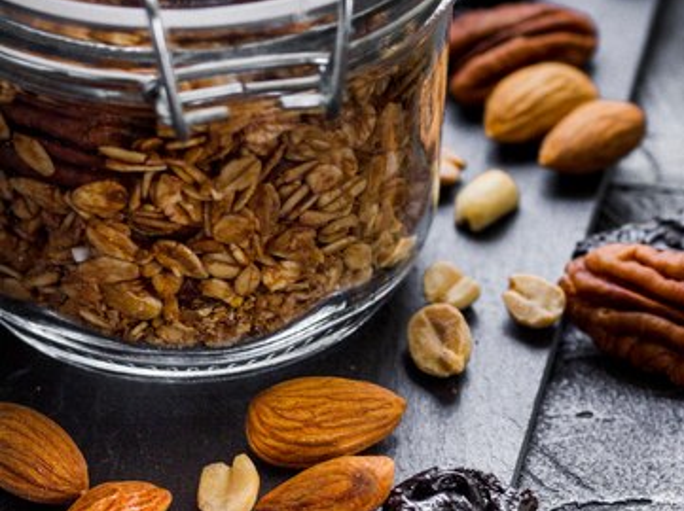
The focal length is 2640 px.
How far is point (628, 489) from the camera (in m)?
0.410
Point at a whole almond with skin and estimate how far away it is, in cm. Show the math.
Pixel: (319, 419)
Edges: (247, 430), (404, 405)
Apparent span = sqrt((404 - 247)^2 + (430 - 405)^2) = 159 px
Actual span ≈ 2.5 cm
Distance from the camera = focal length * actual span / apparent span = 2640 * 2.5 / 159 = 41.5 cm
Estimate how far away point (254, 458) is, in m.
0.409
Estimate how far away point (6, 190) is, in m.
0.397
